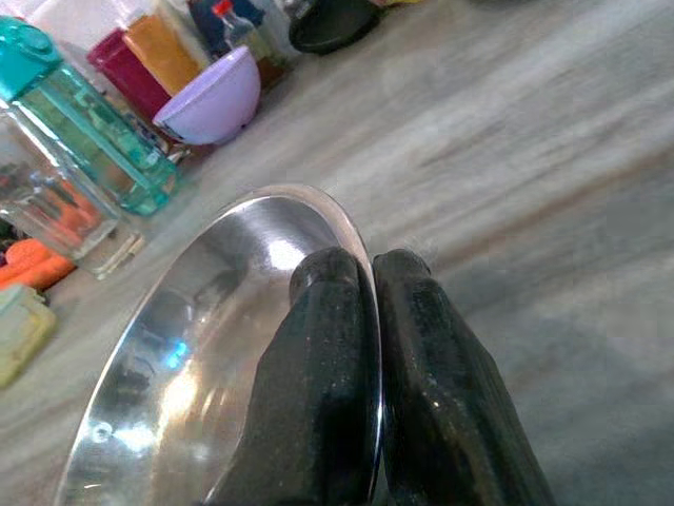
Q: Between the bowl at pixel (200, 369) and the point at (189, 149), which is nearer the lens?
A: The bowl at pixel (200, 369).
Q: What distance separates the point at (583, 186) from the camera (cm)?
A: Approx. 12.9 centimeters.
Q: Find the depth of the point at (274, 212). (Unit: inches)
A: Approx. 6.0 inches.
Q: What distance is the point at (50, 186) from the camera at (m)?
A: Approx. 0.354 meters.
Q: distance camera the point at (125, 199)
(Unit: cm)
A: Approx. 39.8 centimeters.
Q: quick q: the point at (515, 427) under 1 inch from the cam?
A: No.
